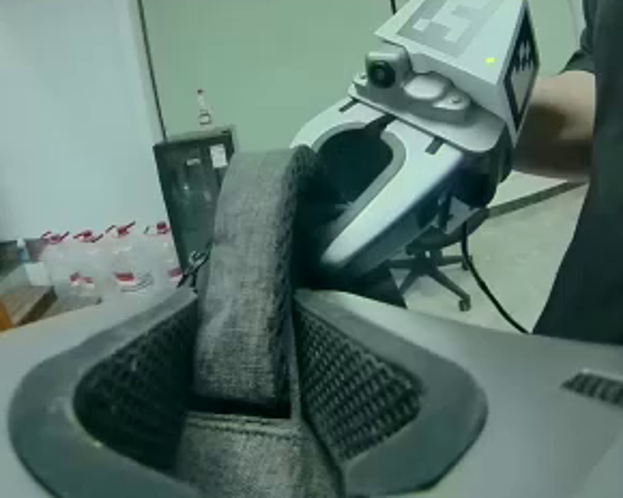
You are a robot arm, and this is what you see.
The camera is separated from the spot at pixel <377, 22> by 1.8m.
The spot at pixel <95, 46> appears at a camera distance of 1.5m.
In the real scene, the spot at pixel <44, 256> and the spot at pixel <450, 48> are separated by 2.6m, point to point.
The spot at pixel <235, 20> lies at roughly 1.7m from the camera.
